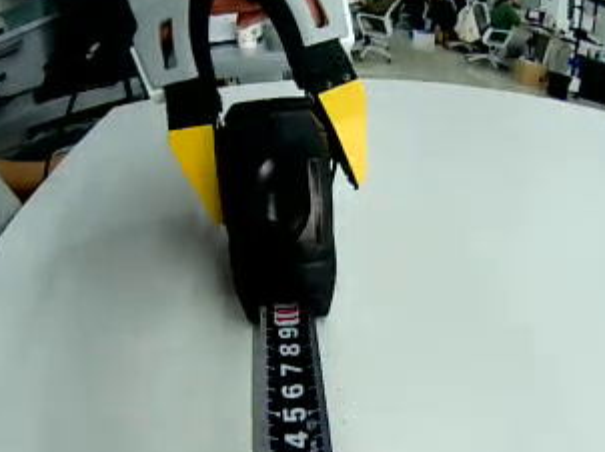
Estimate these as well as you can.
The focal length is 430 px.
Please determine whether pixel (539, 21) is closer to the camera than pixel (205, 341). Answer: No.
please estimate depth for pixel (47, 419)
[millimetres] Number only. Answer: 143
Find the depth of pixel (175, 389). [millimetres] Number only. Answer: 157
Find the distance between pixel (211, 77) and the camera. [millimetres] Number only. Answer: 191
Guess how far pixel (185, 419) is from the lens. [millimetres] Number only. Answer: 145
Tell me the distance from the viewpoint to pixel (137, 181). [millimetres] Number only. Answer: 327
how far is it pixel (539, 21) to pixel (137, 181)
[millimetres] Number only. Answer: 5419
